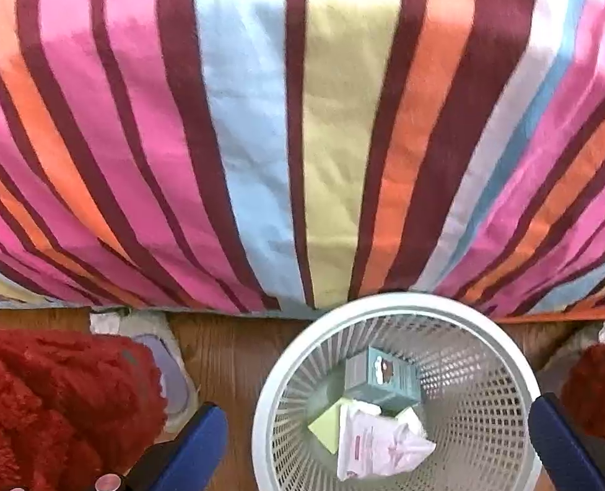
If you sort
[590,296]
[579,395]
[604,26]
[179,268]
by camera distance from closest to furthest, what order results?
[604,26], [179,268], [590,296], [579,395]

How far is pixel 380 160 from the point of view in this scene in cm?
16.7

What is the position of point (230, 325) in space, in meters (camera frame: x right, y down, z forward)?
(-0.100, 0.105, 0.507)

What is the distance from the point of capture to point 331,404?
433 millimetres

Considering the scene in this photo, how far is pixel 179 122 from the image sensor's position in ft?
0.483

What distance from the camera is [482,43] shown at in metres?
0.110

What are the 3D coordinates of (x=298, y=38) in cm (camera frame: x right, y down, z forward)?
(-0.5, -7.1, 11.8)

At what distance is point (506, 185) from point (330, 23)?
117mm

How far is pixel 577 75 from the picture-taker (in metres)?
0.109

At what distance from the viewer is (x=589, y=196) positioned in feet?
0.545

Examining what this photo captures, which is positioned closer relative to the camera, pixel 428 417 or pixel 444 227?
pixel 444 227

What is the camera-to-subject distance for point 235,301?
324mm

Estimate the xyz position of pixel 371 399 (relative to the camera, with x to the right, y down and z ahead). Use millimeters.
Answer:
(74, 172, 396)

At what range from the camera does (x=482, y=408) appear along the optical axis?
32.5 cm

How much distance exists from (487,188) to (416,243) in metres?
0.059

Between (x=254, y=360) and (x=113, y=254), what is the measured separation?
11.95 inches

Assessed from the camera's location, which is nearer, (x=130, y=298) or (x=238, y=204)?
(x=238, y=204)

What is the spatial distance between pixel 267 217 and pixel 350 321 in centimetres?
13.2

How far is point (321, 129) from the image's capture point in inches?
6.01

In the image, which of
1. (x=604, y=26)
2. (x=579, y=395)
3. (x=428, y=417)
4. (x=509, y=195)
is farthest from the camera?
(x=428, y=417)

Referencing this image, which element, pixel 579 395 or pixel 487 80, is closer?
pixel 487 80

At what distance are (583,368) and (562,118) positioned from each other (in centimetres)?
37.0

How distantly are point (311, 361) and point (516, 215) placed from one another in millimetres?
210
